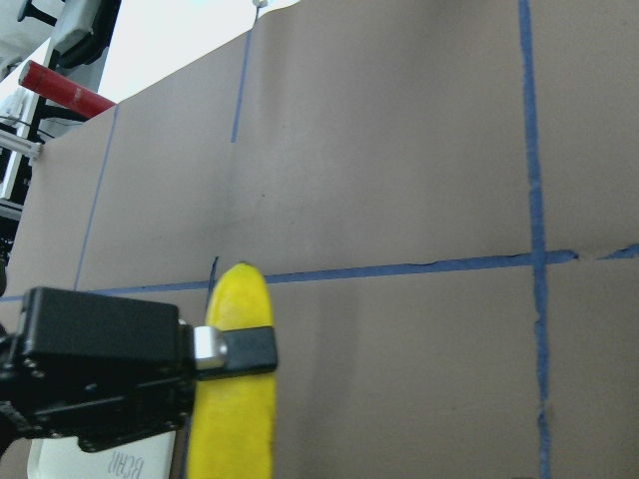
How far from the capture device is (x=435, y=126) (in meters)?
0.450

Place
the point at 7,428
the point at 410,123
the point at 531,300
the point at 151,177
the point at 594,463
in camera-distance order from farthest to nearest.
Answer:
the point at 151,177 > the point at 410,123 > the point at 531,300 > the point at 594,463 > the point at 7,428

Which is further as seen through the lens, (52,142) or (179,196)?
(52,142)

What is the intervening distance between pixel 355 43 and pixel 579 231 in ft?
1.131

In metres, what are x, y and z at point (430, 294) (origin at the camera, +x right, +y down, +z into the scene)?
(0.097, 0.050, 0.407)

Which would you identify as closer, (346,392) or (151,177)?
(346,392)

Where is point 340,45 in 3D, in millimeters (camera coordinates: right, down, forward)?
(25, -238, 570)

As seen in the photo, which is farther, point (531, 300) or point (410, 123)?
point (410, 123)

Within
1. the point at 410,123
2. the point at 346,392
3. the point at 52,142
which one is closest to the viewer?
the point at 346,392

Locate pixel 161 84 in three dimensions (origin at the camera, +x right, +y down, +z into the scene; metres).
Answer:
(-0.298, -0.287, 0.861)

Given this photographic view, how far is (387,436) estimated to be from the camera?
39.7 cm

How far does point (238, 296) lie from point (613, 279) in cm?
26.0

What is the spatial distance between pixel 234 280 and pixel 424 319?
7.98 inches

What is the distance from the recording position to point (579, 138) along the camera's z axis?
36.4 cm

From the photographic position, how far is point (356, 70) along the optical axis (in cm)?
54.1

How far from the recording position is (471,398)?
36.2 cm

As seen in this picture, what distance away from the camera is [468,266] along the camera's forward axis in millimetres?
392

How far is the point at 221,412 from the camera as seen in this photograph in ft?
0.741

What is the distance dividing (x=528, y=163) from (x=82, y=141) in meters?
0.970

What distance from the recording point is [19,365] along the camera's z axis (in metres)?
0.165

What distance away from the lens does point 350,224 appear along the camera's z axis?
19.08 inches

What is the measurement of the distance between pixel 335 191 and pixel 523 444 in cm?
29.8

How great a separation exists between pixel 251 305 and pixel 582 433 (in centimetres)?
24.2
